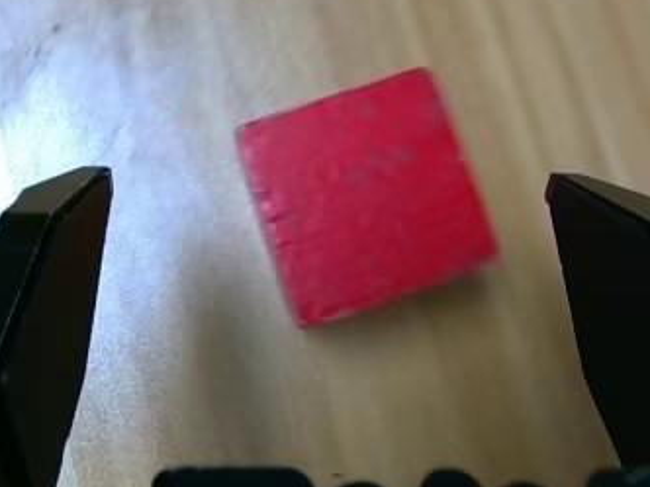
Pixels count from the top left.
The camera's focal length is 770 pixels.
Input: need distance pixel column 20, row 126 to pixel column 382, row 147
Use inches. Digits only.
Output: 3.4
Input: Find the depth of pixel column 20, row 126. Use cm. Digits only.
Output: 17.5
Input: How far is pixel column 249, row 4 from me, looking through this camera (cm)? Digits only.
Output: 18.2
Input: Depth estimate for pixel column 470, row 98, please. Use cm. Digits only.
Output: 18.4
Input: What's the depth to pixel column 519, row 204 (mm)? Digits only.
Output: 182
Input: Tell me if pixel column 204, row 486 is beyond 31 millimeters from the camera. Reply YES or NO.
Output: YES
